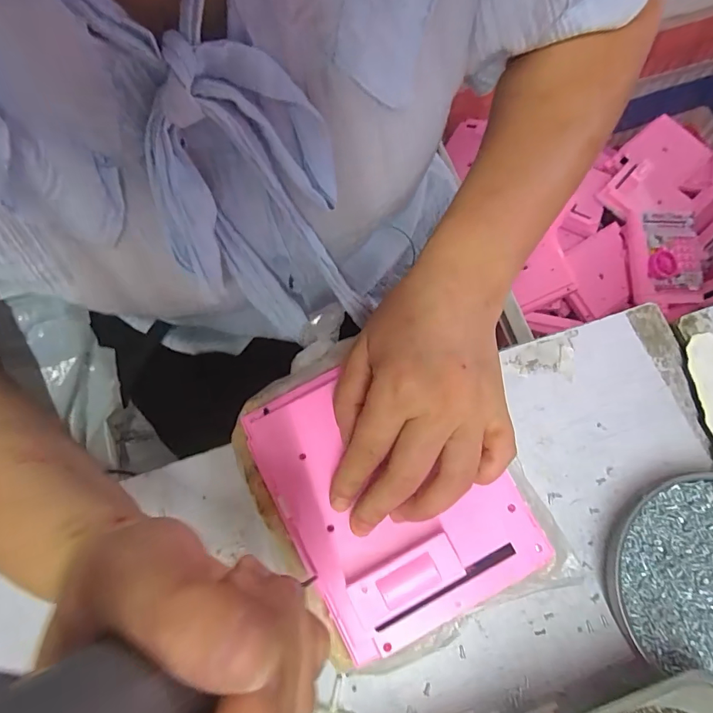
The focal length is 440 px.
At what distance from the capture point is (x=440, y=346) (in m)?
0.223

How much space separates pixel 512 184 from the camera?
10.43 inches

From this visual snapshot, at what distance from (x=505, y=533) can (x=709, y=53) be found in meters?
1.285

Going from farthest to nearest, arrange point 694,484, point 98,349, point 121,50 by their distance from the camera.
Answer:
point 98,349
point 694,484
point 121,50

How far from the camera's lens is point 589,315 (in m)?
0.773

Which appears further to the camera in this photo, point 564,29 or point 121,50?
point 564,29

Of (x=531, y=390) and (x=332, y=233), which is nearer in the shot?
(x=332, y=233)

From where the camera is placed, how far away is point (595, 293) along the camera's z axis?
0.783 meters

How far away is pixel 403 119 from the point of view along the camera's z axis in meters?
0.240

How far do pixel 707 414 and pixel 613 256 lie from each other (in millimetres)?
577

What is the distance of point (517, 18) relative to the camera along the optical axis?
24.7 cm

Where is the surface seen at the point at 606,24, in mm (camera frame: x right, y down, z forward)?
(145, -189, 268)

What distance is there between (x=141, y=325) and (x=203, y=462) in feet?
0.482

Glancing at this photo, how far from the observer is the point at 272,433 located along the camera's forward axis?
26.9cm

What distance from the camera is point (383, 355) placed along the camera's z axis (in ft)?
0.750

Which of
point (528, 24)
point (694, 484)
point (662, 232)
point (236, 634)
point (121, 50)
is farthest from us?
point (662, 232)

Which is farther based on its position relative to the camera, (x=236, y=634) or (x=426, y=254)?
(x=426, y=254)

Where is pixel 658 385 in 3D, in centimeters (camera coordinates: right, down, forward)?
(22.6, 2.4, 32.1)

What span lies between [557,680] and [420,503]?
0.527 feet

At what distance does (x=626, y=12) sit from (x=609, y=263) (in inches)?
23.99

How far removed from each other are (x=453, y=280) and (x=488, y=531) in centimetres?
14.1

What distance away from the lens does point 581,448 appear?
1.009 feet

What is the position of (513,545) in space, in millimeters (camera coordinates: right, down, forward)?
(88, 107, 238)
